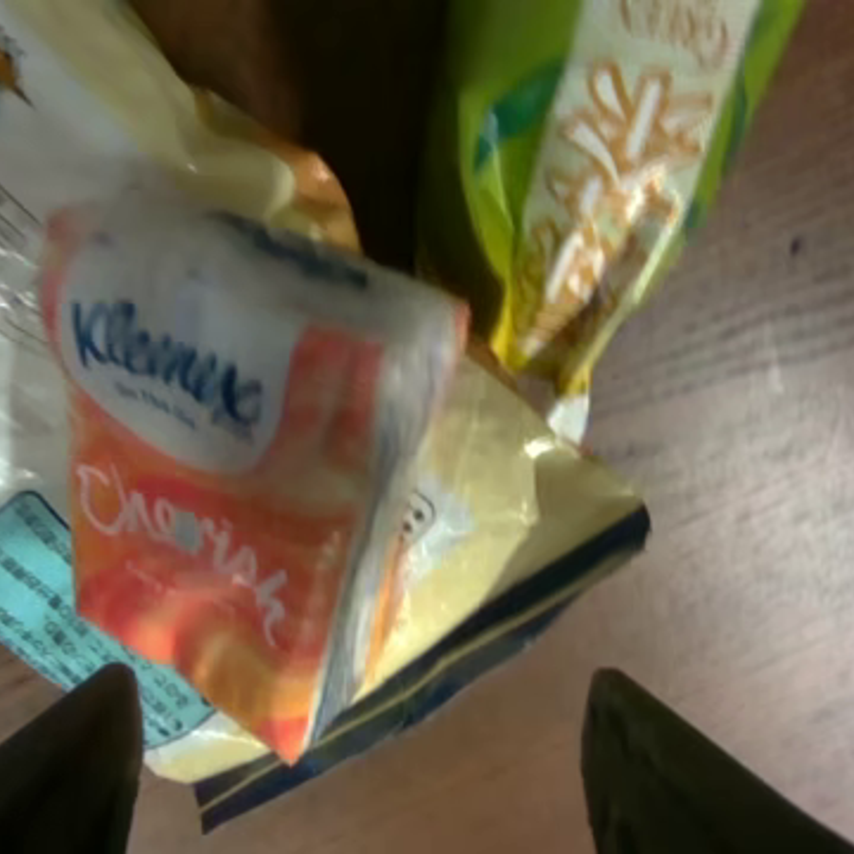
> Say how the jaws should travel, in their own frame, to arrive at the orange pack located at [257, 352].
left by 0.012 m, up by 0.041 m, forward by 0.014 m
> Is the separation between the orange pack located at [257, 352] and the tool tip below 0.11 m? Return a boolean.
true
